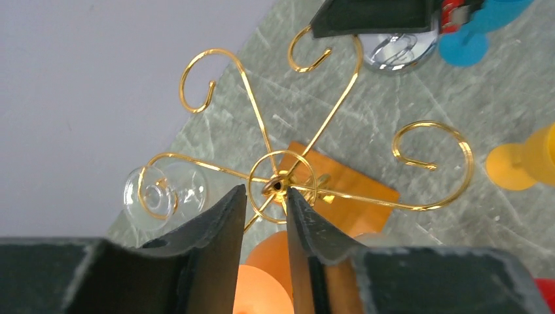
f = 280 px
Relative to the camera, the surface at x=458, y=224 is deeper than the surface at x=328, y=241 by 37.8 centimeters.
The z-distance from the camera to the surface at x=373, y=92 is 52.0 centimeters.
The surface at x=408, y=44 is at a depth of 49.7 centimeters.
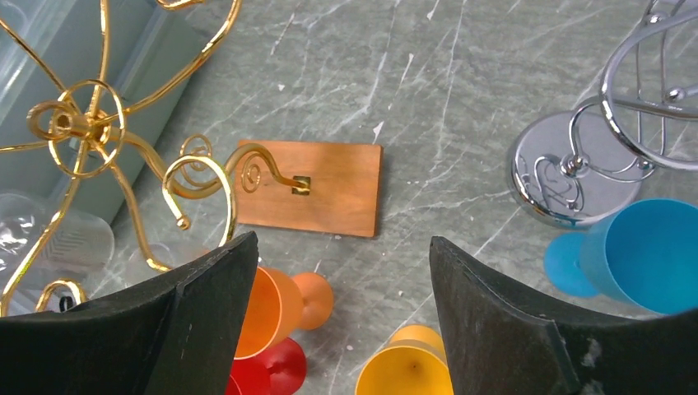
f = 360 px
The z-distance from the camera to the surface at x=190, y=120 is 59.6 centimeters.
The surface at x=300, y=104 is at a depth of 55.1 centimeters.
